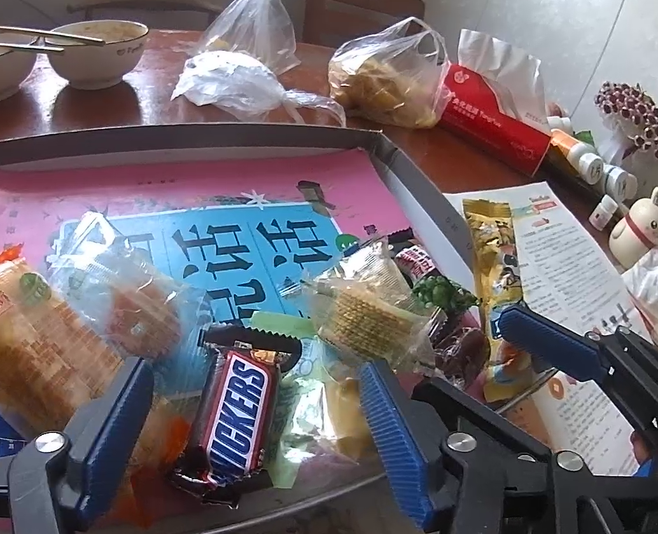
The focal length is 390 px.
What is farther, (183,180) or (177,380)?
(183,180)

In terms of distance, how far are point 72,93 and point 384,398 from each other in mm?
401

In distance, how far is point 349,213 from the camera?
0.266m

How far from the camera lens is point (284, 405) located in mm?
146

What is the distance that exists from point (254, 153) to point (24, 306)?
20.5 centimetres

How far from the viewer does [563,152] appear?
1.620 feet

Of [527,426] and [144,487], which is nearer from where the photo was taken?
[144,487]

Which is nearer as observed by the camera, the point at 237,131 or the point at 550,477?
the point at 550,477

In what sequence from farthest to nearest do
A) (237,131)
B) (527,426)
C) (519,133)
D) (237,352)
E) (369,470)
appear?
(519,133) → (237,131) → (527,426) → (237,352) → (369,470)

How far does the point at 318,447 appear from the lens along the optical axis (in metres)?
0.133

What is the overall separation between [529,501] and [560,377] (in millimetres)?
213

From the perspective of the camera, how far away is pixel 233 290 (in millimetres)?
193

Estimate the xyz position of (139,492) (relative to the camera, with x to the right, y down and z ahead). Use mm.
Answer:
(-57, 73, 99)

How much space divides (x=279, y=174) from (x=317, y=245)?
7.0cm

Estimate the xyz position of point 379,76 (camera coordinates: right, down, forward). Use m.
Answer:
(0.063, -0.212, 0.403)

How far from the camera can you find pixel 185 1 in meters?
0.930

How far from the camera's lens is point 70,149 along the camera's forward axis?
0.659 feet

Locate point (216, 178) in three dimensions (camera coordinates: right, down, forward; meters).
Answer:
(-0.074, -0.059, 0.249)

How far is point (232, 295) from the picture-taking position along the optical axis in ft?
0.622

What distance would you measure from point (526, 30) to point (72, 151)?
1069 mm

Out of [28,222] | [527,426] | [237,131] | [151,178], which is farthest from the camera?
[237,131]

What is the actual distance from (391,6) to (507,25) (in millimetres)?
390

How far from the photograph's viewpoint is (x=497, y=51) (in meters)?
0.436
